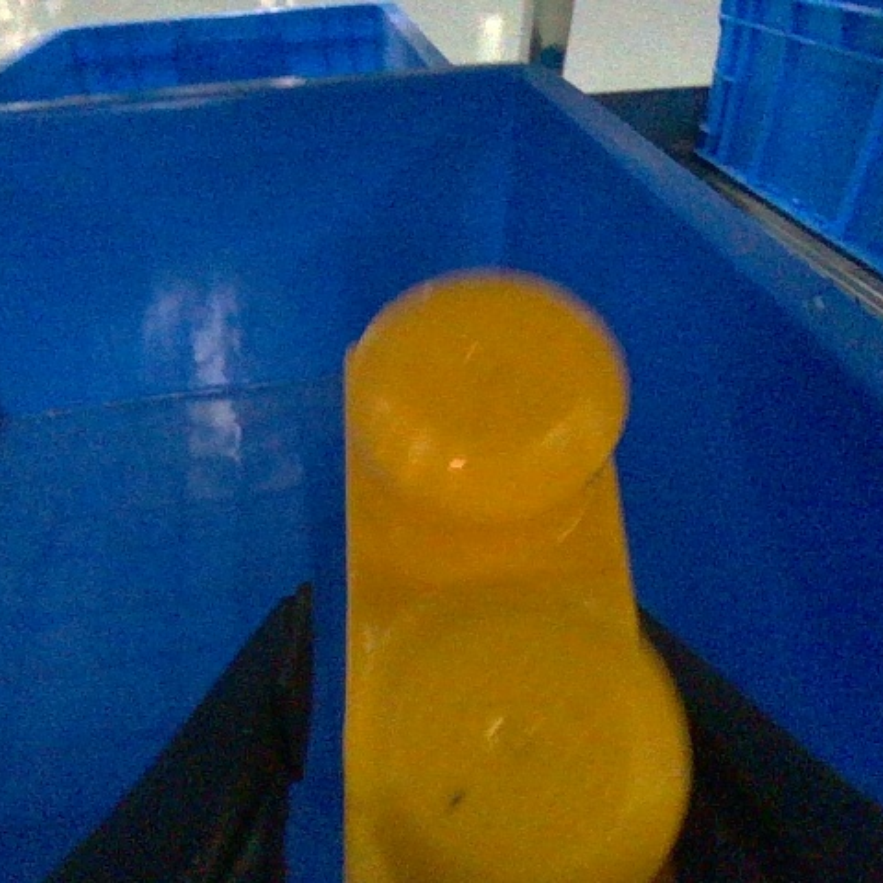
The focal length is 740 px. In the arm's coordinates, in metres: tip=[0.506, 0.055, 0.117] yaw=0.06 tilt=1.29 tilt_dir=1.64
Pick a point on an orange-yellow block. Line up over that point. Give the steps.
Orange-yellow block: at (486, 607)
Spot straight below the gripper: (445, 624)
Offset right in the picture ~ 0.003 m
Offset up in the picture ~ -0.013 m, after correcting for the viewing angle (in raw pixels, the point is above the landing spot)
Picture right, in the arm's axes = (cos(yaw), sin(yaw)) = (cos(0.06), sin(0.06)) = (0.998, 0.060)
Picture up, in the arm's axes = (-sin(yaw), cos(yaw)) = (-0.060, 0.998)
Move = offset right * picture right + offset up * picture up = 0.003 * (0.998, 0.060) + (-0.013) * (-0.060, 0.998) = (0.004, -0.013) m
Target = tip + move = (0.506, 0.055) + (0.004, -0.013) = (0.510, 0.042) m
Distance to move = sqrt(0.004**2 + (-0.013)**2) = 0.014 m
Lined up before the move (within 0.02 m)? 0.014 < 0.02, so yes
